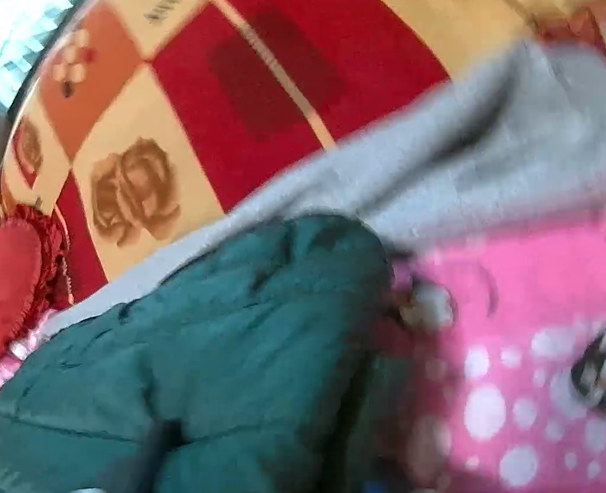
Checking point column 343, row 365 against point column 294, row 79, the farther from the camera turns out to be point column 294, row 79.
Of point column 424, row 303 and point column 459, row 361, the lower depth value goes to point column 459, row 361.
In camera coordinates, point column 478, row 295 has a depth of 17 cm.
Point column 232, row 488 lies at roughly 7 cm from the camera.
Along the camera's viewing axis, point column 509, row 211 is 19 cm out.
